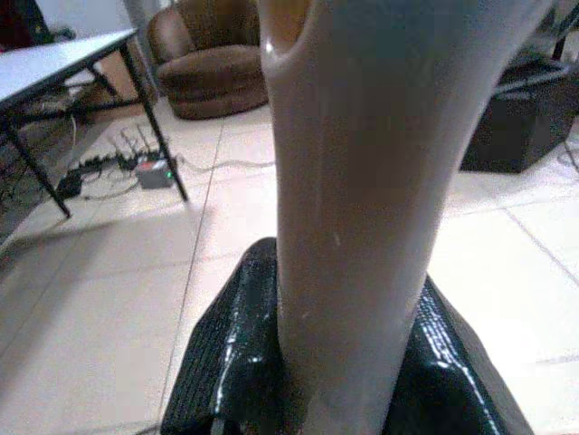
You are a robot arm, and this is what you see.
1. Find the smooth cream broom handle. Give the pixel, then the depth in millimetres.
(x=362, y=181), 58 mm
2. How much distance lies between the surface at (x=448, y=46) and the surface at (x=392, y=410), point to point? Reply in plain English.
Roughly 54 mm.
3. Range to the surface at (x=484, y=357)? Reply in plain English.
Maybe 61 mm.
